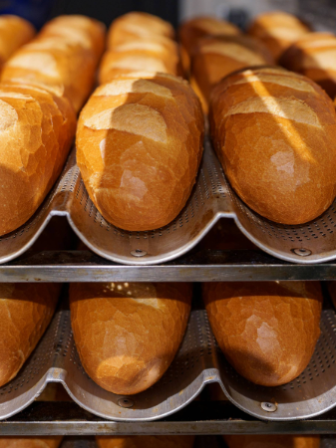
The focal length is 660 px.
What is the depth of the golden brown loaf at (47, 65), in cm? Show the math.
Opposite edges: (0, 80), (104, 25)
Physical size ≈ 11.3 cm
Size in the image = sqrt((104 - 0)^2 + (80 - 25)^2) = 118 px
Distance = focal length * physical size / size in the image = 660 * 11.3 / 118 = 63.2 cm
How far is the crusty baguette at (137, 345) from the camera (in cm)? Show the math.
Opposite edges: (69, 308), (191, 308)
Physical size ≈ 8.6 cm
Size in the image = 191 - 69 = 122 px
Distance = focal length * physical size / size in the image = 660 * 8.6 / 122 = 46.5 cm
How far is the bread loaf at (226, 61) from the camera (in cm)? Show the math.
Opposite edges: (194, 89), (260, 42)
Physical size ≈ 8.2 cm
Size in the image = sqrt((260 - 194)^2 + (89 - 42)^2) = 81 px
Distance = focal length * physical size / size in the image = 660 * 8.2 / 81 = 66.8 cm
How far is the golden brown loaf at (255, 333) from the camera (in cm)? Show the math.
Opposite edges: (203, 302), (322, 302)
Physical size ≈ 8.5 cm
Size in the image = 322 - 203 = 119 px
Distance = focal length * physical size / size in the image = 660 * 8.5 / 119 = 47.1 cm
